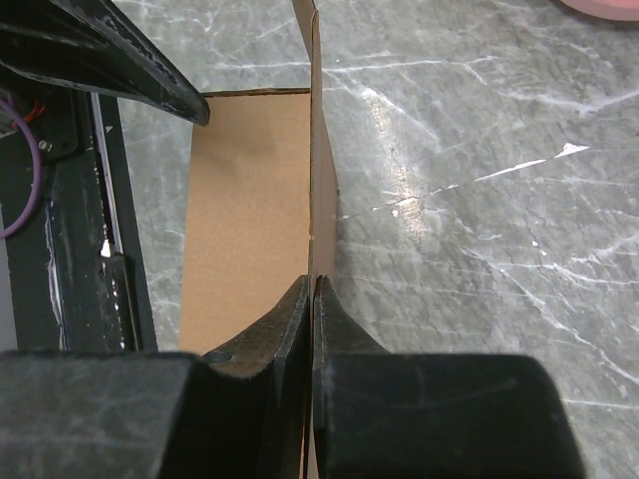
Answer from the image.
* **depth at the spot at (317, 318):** 0.103 m
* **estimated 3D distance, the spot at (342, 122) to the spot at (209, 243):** 0.242 m
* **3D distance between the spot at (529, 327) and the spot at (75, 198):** 0.466 m
